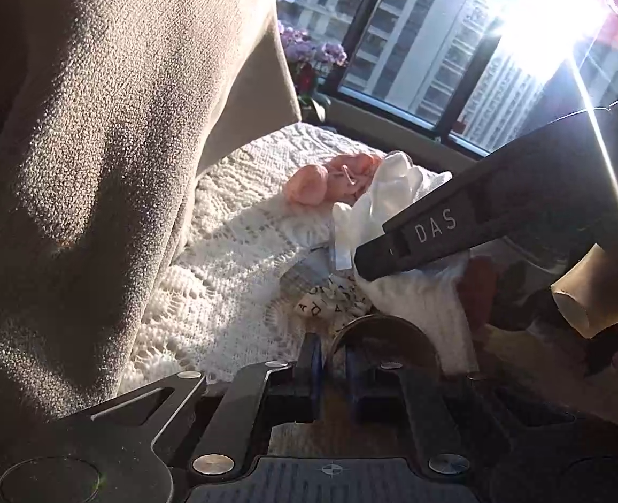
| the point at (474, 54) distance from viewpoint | 1809 millimeters |
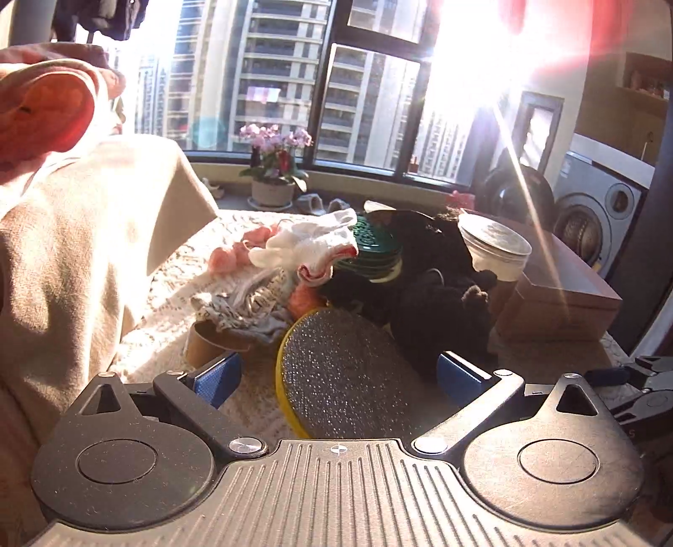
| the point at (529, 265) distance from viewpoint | 265 millimeters |
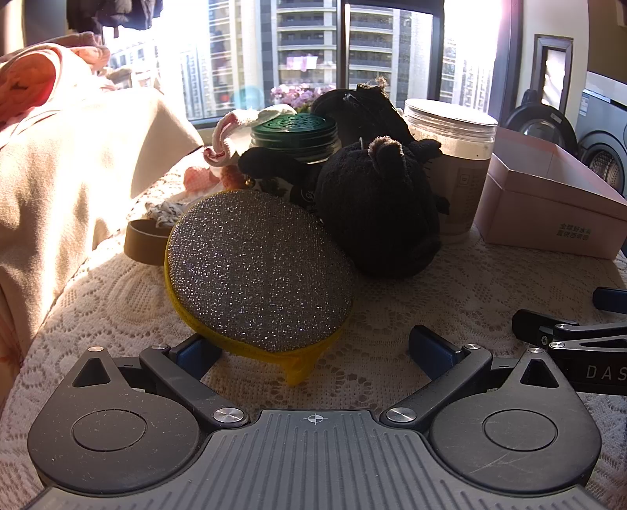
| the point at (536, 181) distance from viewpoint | 162 millimeters |
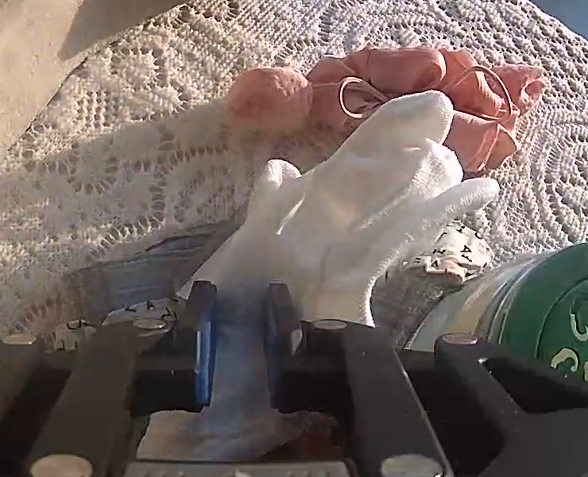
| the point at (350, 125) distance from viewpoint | 196 millimeters |
